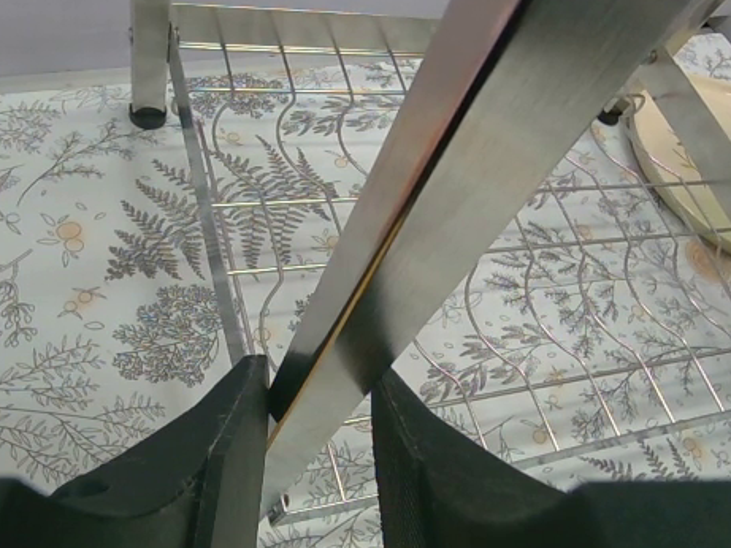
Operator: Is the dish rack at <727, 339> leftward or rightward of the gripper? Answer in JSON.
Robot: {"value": "right"}
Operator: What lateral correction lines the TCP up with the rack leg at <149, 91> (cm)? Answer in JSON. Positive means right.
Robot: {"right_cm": -10.3}
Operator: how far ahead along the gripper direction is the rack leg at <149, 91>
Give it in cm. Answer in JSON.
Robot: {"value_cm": 25.1}
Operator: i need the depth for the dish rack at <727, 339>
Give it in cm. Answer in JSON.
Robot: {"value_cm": 43.6}
